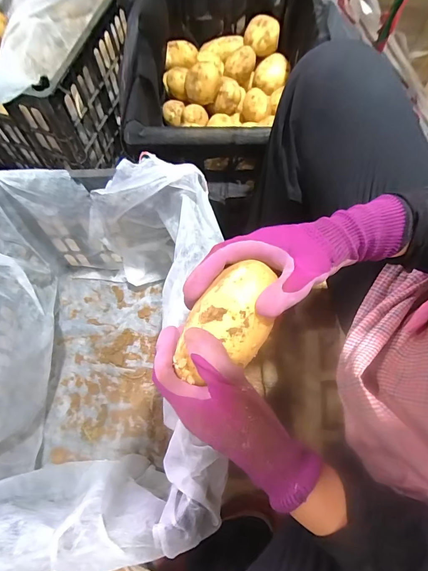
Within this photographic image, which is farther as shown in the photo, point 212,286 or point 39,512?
point 39,512

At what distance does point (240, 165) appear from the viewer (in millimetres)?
607

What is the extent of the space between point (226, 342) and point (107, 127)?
70.5 centimetres

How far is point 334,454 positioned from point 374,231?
0.445 meters

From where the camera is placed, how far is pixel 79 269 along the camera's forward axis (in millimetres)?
726

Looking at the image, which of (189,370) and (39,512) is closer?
(189,370)

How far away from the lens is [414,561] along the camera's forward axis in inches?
7.77

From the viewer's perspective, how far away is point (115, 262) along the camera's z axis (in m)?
0.714

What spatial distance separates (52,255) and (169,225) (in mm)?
285

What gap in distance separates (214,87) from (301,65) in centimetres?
35.1

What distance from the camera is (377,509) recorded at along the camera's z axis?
0.221 m

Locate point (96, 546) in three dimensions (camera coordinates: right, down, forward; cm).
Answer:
(-12.1, 27.1, 29.5)

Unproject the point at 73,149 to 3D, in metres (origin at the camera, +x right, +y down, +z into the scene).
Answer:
(-0.280, -0.254, 0.693)

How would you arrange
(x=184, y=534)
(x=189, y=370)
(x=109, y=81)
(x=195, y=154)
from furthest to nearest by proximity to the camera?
1. (x=109, y=81)
2. (x=195, y=154)
3. (x=184, y=534)
4. (x=189, y=370)

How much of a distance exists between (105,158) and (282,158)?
51.2cm

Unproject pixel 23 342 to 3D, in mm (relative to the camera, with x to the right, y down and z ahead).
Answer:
(-296, 96, 493)

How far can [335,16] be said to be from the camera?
26.13 inches

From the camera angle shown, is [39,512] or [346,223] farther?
[39,512]

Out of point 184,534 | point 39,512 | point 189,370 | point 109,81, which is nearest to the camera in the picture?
point 189,370

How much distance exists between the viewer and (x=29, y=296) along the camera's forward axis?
526 mm

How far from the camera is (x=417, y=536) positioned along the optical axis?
0.211 meters

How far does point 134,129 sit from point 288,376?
502mm

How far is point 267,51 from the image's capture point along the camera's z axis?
819 mm
